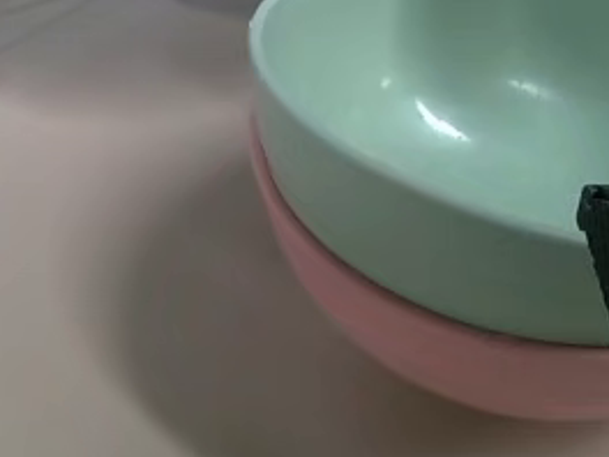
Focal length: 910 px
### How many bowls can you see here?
Two bowls

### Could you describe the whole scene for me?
Two bowls are stacked on a plain, light surface, with a glossy pale green one resting inside a pink one. Soft shadows spread across the surface beside them, and bright reflections shine inside the green bowl. A dark piece, likely part of the gripper, pokes in at the right edge.

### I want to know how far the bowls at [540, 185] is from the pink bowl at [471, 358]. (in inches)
about 3.8 inches

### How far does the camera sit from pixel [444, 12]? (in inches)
about 10.8 inches

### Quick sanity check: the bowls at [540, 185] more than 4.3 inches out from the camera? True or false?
true

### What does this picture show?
A pale green bowl sits nested inside a pink bowl on a light-coloured surface.

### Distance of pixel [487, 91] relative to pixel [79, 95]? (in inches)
about 5.6 inches

